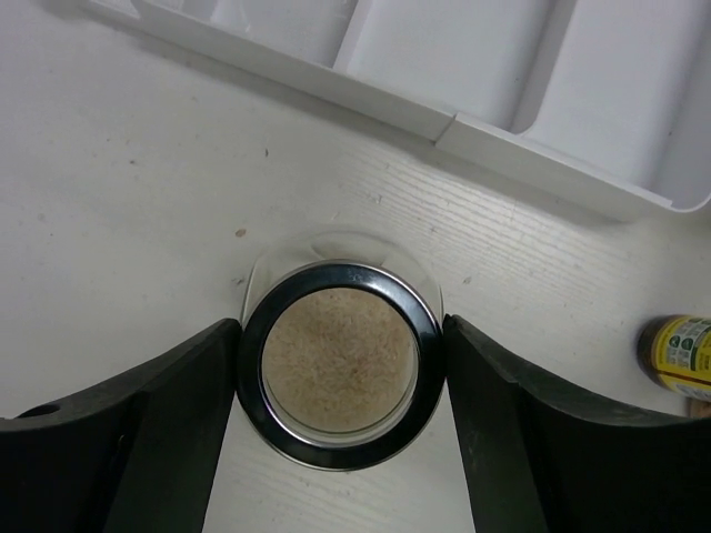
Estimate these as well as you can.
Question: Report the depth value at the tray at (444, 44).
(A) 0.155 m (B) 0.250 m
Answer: B

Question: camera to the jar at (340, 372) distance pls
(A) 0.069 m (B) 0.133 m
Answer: B

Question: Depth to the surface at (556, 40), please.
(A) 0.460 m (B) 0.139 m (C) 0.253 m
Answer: C

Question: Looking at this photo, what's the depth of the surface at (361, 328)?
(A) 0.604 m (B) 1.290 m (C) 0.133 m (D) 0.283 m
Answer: C

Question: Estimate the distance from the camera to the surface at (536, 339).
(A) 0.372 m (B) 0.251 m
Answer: B

